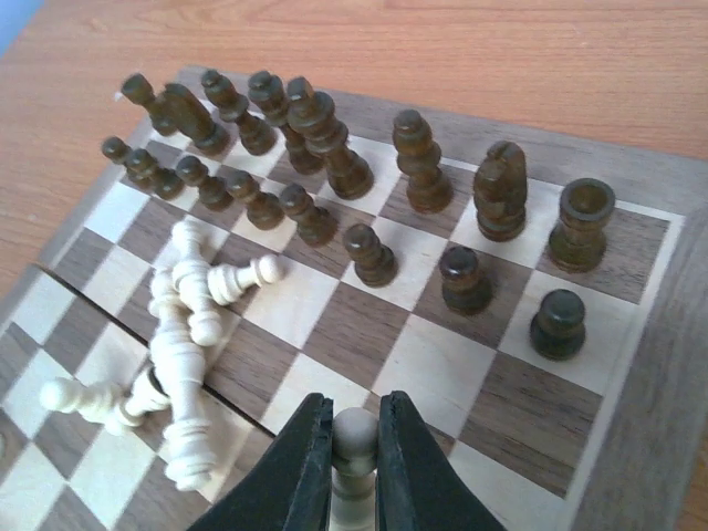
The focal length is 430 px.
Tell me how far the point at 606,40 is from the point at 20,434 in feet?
1.036

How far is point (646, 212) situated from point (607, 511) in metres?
0.089

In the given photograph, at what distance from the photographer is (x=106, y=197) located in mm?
234

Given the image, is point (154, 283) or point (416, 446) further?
point (154, 283)

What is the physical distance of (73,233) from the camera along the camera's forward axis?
23.0 cm

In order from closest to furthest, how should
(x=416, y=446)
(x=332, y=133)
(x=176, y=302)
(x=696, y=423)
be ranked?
(x=416, y=446) → (x=696, y=423) → (x=332, y=133) → (x=176, y=302)

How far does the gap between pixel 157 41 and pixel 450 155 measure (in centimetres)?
29.0

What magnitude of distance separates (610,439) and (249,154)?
7.20 inches

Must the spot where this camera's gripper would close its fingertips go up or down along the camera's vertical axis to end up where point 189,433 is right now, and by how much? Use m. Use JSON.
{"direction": "down", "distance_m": 0.023}

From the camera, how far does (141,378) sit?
15.6cm

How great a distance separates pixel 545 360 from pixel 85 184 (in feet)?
0.984

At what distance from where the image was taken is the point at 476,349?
0.447 feet

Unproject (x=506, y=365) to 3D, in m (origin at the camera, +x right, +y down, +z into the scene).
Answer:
(0.046, 0.031, 0.131)

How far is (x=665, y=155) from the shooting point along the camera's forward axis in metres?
0.143

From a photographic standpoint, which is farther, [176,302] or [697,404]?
[176,302]

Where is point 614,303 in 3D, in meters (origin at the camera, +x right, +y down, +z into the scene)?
(0.078, 0.012, 0.129)

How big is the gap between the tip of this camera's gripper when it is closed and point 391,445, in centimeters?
2.8

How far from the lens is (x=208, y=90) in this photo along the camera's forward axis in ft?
0.584

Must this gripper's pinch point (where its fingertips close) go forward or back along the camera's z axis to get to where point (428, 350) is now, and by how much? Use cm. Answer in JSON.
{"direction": "forward", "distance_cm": 4.5}

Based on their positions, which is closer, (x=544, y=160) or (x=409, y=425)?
(x=409, y=425)

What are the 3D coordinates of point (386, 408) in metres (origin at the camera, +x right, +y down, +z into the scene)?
(0.006, 0.027, 0.081)

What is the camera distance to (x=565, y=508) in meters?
0.112

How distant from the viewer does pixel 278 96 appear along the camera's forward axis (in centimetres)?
15.7

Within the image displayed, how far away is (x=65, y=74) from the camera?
0.370 meters

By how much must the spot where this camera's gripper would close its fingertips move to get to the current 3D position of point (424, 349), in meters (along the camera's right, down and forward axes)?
(0.022, -0.005, 0.046)

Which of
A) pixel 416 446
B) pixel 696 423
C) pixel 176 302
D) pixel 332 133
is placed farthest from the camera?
pixel 176 302

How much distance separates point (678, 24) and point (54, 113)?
0.418 m
